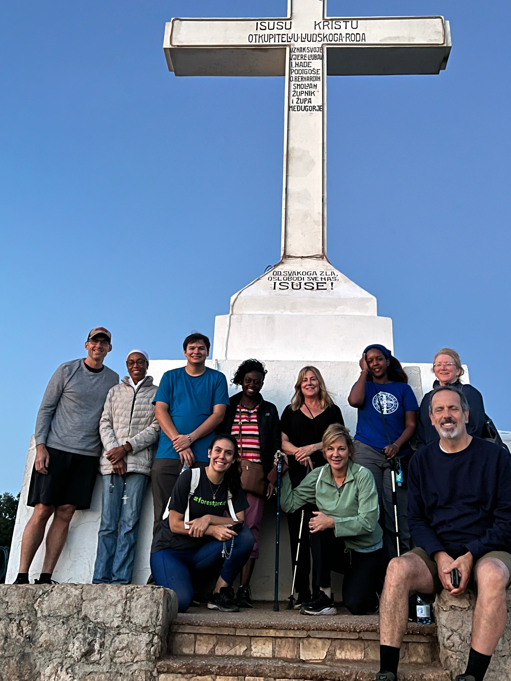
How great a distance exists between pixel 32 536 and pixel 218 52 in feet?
16.6

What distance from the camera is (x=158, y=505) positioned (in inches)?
181

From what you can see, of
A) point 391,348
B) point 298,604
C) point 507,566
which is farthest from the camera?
point 391,348

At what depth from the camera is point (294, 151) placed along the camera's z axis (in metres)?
6.73

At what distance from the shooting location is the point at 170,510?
4.16 m

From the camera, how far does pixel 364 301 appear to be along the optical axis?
19.8ft

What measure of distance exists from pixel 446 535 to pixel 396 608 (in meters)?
0.45

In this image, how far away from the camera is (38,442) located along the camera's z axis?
15.4 ft

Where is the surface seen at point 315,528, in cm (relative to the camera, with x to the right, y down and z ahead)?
(35, 109, 413)

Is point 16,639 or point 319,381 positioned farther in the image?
point 319,381

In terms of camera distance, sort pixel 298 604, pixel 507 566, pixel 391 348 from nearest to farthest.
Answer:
pixel 507 566 < pixel 298 604 < pixel 391 348

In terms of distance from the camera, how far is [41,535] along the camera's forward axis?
15.1 feet

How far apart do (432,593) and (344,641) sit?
50 cm

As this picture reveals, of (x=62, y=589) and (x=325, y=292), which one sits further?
(x=325, y=292)

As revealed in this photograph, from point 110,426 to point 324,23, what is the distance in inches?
188

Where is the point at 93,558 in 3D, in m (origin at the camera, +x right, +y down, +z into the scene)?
(-1.09, 1.47, 4.87)

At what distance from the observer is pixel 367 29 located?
700cm

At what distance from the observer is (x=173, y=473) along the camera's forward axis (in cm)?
468

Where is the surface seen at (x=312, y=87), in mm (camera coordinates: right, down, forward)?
(574, -2534, 6899)

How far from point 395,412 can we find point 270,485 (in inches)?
37.9

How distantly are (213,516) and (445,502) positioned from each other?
4.64 feet

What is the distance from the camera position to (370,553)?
4.13 meters

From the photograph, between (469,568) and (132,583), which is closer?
(469,568)
